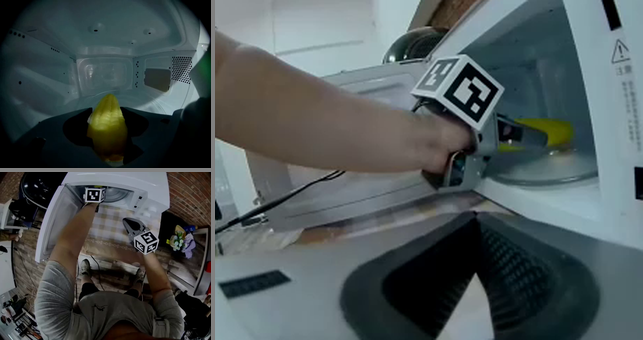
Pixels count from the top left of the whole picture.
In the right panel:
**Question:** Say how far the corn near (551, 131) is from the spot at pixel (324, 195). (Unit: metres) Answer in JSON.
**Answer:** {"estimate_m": 0.392}

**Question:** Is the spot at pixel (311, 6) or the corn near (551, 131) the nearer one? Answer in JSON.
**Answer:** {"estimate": "corn near (551, 131)"}

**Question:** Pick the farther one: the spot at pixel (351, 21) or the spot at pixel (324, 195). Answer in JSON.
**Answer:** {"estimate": "spot at pixel (351, 21)"}

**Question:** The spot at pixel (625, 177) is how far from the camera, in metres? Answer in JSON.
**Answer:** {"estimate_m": 0.094}

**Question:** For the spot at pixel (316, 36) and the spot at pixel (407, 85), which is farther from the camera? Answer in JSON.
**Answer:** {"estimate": "spot at pixel (316, 36)"}

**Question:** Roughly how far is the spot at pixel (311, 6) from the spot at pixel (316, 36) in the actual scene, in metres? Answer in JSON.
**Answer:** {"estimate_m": 0.464}

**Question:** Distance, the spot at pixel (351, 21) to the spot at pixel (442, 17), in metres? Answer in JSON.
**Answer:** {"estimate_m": 2.200}

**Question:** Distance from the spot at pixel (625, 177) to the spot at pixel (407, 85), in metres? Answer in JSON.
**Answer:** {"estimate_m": 0.333}

